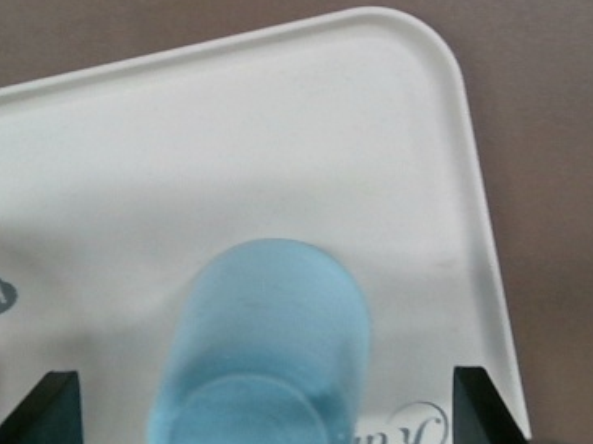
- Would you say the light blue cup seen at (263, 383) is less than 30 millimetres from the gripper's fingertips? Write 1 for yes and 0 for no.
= 1
